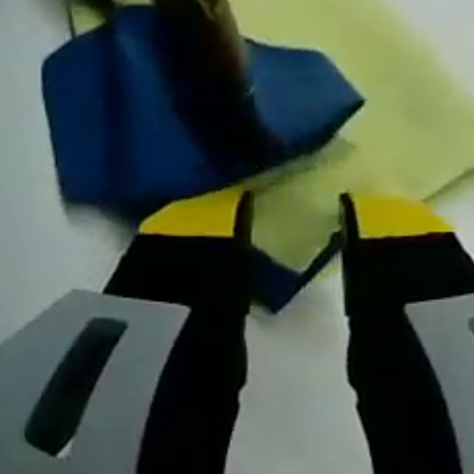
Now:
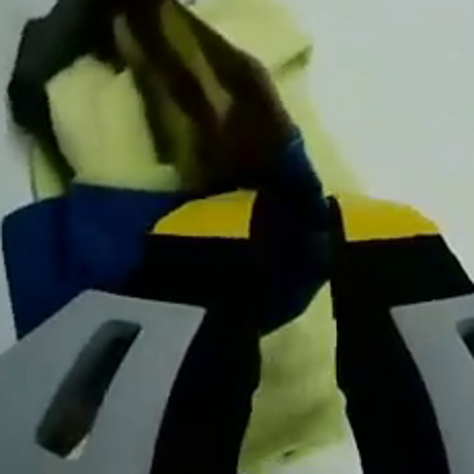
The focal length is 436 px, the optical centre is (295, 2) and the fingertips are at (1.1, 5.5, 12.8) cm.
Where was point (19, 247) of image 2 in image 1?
[60, 84]
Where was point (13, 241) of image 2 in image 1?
[54, 83]
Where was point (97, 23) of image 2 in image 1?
out of view
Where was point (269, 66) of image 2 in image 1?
out of view
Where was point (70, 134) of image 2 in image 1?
out of view
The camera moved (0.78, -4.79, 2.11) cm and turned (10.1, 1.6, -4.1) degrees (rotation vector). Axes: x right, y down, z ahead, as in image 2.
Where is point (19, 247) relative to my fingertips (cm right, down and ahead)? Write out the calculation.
Match in image 1: (60, 84)
Lens distortion: too large to triangulate
Estimated depth ≈ 14.1 cm
Right of the camera ≈ -12.2 cm
Down from the camera ≈ 10.8 cm
Offset = (right, down, depth) − fingertips = (-12.2, 10.8, 14.1) − (1.1, 5.5, 12.8) = (-13.3, 5.3, 1.3) cm
Is that point where the fingertips would close? no
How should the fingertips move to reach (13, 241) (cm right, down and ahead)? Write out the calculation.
Match in image 1: (54, 83)
Lens distortion: too large to triangulate
Estimated depth ≈ 14.3 cm
Right of the camera ≈ -12.7 cm
Down from the camera ≈ 10.7 cm
Offset = (right, down, depth) − fingertips = (-12.7, 10.7, 14.3) − (1.1, 5.5, 12.8) = (-13.8, 5.2, 1.5) cm
Is that point where the fingertips would close? no
